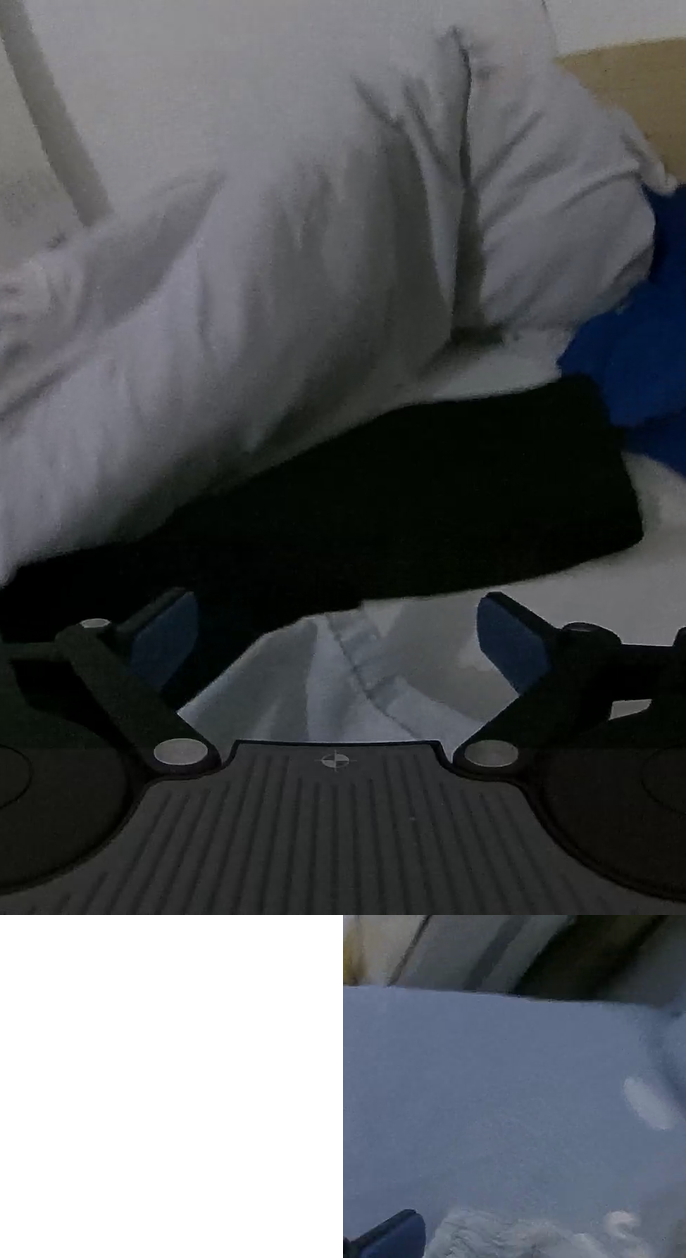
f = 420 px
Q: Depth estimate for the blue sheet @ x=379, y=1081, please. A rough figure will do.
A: The blue sheet @ x=379, y=1081 appears at a camera distance of 308mm.
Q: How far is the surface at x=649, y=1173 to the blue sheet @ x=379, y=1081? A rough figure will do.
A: Taking depth into account, the surface at x=649, y=1173 and the blue sheet @ x=379, y=1081 are 291mm apart.
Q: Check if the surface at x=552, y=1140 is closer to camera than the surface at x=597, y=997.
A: yes
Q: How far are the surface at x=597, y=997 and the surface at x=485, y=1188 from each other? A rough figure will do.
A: The distance from the surface at x=597, y=997 to the surface at x=485, y=1188 is 934mm.
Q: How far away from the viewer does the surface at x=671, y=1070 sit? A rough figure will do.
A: Looking through the camera, the surface at x=671, y=1070 is about 615mm away.
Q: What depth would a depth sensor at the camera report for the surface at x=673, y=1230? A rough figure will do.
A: The distance between the lens and the surface at x=673, y=1230 is 376mm.
